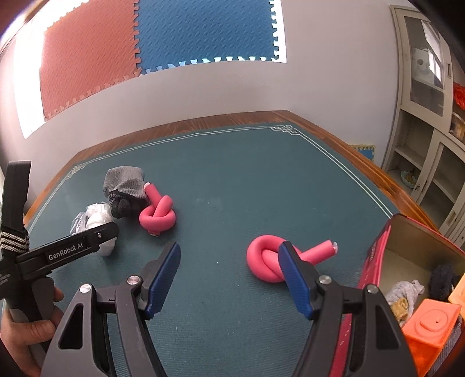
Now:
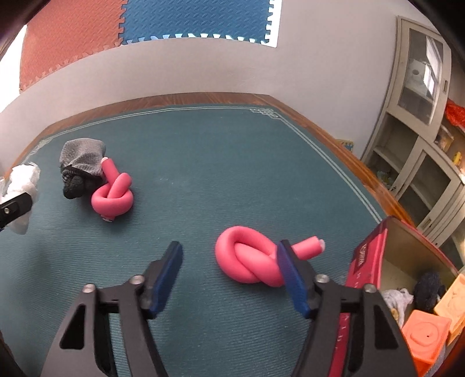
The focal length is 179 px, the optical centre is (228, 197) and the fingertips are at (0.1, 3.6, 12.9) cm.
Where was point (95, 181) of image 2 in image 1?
[139, 203]
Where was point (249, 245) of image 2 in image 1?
[274, 250]
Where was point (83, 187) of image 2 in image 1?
[130, 208]
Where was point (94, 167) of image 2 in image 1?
[138, 191]
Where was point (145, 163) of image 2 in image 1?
[182, 187]
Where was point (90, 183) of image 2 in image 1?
[136, 204]
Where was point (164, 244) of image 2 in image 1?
[204, 253]
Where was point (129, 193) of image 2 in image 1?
[171, 212]
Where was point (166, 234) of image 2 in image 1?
[206, 245]
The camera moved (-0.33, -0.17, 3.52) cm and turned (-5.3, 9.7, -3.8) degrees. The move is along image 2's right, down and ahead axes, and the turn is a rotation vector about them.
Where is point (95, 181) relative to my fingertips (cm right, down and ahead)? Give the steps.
Match in image 1: (139, 203)
Lens distortion: too large to triangulate
Depth: about 15.8 cm
Right of the camera: about -14.9 cm
Down from the camera: about -1.8 cm
From the fingertips = (right, down, depth) - fingertips = (-14.9, -1.8, 15.8) - (0.1, 3.6, 12.9) = (-15.0, -5.4, 2.9) cm
Between the fingers? no
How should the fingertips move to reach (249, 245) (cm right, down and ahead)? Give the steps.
Match in image 1: (274, 250)
Lens distortion: too large to triangulate
Depth: about 13.9 cm
Right of the camera = (x - centre x) * depth / focal length = (249 - 228) * 13.9 / 179 = 1.6 cm
Down from the camera = (y - centre y) * depth / focal length = (245 - 197) * 13.9 / 179 = 3.7 cm
From the fingertips = (right, down, depth) - fingertips = (1.6, 3.7, 13.9) - (0.1, 3.6, 12.9) = (1.5, 0.1, 1.0) cm
Between the fingers? maybe
